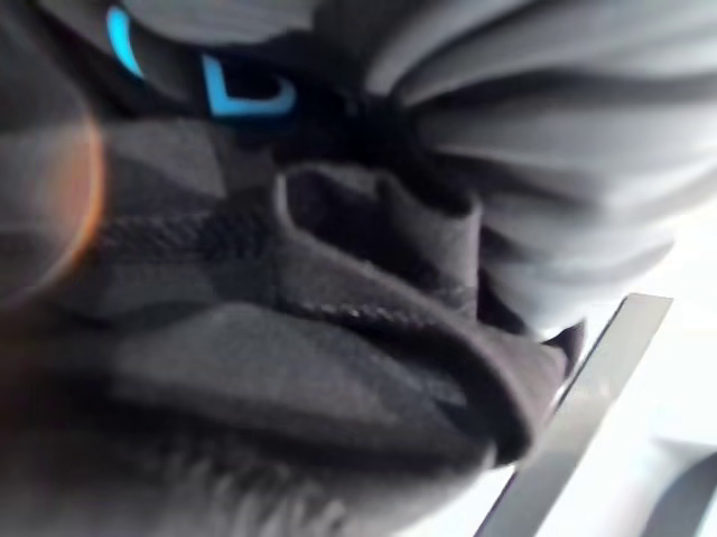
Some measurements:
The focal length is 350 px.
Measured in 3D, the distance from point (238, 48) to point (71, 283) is 2.3 inches.
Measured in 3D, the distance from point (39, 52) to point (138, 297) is 2.8 inches.
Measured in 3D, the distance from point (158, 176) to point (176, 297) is 1.2 inches.
